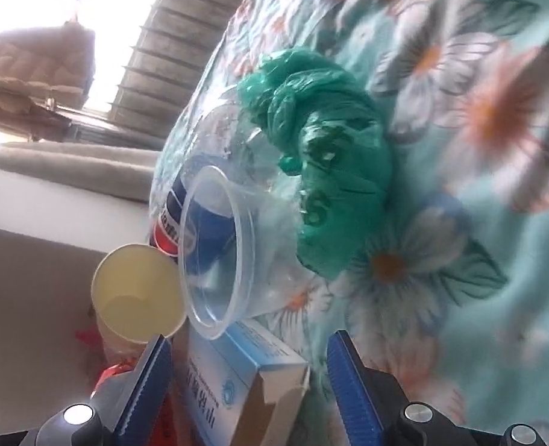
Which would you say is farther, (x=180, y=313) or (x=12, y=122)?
(x=12, y=122)

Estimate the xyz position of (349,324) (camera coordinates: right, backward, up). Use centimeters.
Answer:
(3.5, -16.4, -4.6)

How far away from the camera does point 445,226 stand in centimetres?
13.1

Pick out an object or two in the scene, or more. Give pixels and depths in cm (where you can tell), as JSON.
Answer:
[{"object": "knotted green bag", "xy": [330, 170], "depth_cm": 13.8}, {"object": "clear plastic cup", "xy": [222, 254]}, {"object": "paper cup", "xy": [137, 302], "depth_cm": 24.1}]

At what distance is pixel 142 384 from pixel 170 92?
247.1 centimetres

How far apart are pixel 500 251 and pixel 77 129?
1.917 m

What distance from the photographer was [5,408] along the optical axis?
1.158 metres

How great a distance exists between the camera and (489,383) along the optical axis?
99 millimetres

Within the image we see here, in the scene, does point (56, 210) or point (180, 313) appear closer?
point (180, 313)

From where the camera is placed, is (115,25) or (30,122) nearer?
(30,122)

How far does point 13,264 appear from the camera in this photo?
108.5 cm

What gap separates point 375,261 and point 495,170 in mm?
66

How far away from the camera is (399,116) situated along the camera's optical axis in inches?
6.46

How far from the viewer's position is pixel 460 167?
0.426 ft

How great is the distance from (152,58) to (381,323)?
7.731 ft

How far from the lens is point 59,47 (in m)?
1.520

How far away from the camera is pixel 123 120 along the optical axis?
2384 mm

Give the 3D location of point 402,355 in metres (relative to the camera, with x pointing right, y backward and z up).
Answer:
(0.051, -0.134, -0.051)
